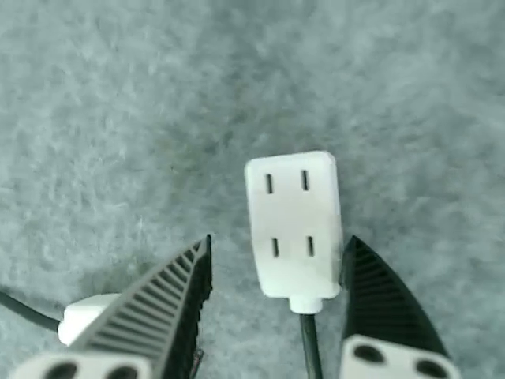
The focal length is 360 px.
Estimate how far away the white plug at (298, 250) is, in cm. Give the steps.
Actual size ≈ 5.7 cm
Edge pixels: (289, 154), (304, 313)
Size in the image = √((304 - 289)² + (313 - 154)²) = 160 px
Depth = focal length · actual size / size in the image = 360 · 5.7 / 160 = 12.8 cm
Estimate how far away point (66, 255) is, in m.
0.163
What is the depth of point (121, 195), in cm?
15.3
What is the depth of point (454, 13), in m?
0.117
